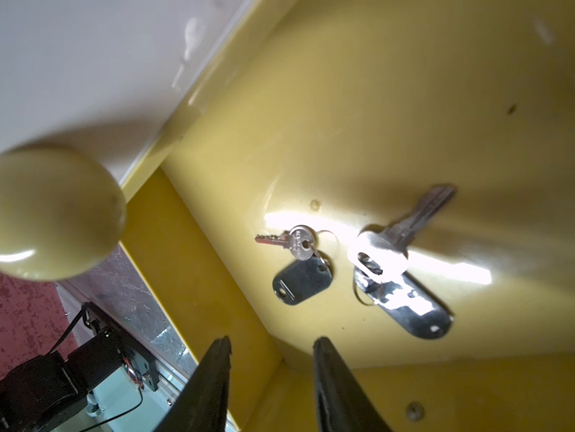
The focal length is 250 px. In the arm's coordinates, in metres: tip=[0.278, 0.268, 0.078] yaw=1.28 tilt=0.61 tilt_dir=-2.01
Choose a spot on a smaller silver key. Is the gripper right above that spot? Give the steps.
Smaller silver key: pixel (297, 240)
Going straight down, the gripper lands at: (328, 275)
Offset right in the image: about -0.020 m
Offset up in the image: about 0.016 m
Image right, in the arm's axes = (cos(yaw), sin(yaw)) = (cos(1.28), sin(1.28)) = (0.287, 0.958)
Image up, in the arm's axes = (-sin(yaw), cos(yaw)) = (-0.958, 0.287)
Move = offset right * image right + offset up * image up = -0.020 * (0.287, 0.958) + 0.016 * (-0.958, 0.287) = (-0.021, -0.015) m
Goal = tip + move = (0.278, 0.268) + (-0.021, -0.015) = (0.257, 0.253) m
Length of the move = sqrt((-0.021)^2 + (-0.015)^2) = 0.026 m
Lined up (within 0.02 m)? 0.026 >= 0.02, so no
